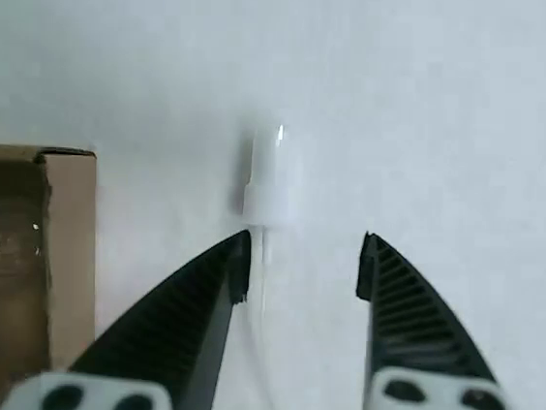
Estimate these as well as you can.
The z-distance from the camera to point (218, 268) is 124 mm.
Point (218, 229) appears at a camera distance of 217 mm.
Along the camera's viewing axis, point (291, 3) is 221 mm out.
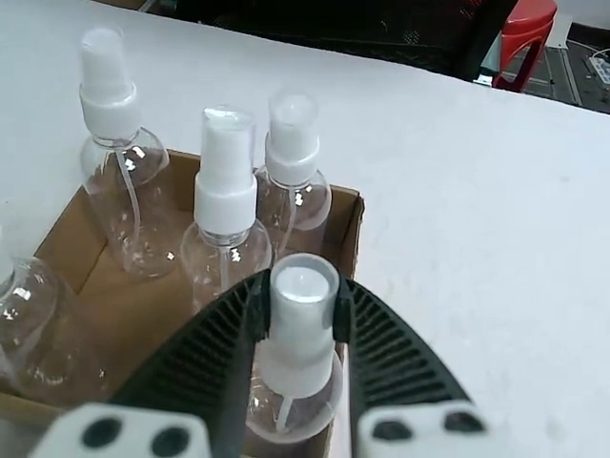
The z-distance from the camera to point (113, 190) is 213 mm.
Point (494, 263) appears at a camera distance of 328 mm.
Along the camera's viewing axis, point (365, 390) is 88 mm out.
